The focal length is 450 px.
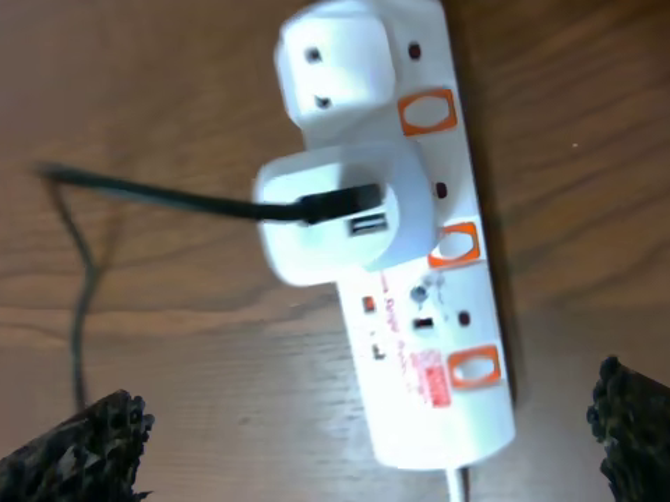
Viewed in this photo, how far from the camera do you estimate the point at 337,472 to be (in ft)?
0.83

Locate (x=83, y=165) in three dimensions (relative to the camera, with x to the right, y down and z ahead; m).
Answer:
(-0.147, -0.050, 0.268)

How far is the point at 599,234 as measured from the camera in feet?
0.60

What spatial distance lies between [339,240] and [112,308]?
0.19 m

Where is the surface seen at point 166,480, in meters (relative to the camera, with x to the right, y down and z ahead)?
(-0.111, 0.152, 0.303)

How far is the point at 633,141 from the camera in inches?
6.81

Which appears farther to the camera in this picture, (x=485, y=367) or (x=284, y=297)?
(x=284, y=297)

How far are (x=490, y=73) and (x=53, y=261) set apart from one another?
0.917 feet

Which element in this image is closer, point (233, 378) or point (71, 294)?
point (233, 378)

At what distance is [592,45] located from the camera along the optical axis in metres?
0.17

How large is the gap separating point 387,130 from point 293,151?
0.06 meters

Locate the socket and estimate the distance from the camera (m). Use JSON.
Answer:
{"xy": [444, 347], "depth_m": 0.191}

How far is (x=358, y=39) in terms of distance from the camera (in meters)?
0.17

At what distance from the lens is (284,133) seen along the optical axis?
0.726 feet

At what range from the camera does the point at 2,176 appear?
29.3cm

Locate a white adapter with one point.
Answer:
(327, 227)

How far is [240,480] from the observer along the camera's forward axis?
0.28m

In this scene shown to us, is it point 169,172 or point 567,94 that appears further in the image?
point 169,172

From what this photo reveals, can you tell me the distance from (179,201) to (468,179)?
0.374ft
